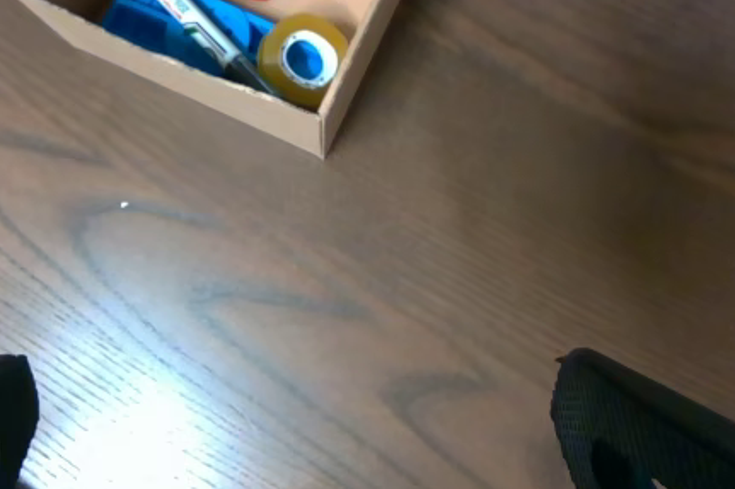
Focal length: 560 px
distance from fingertips to the tape roll (centimetres) = 27.1
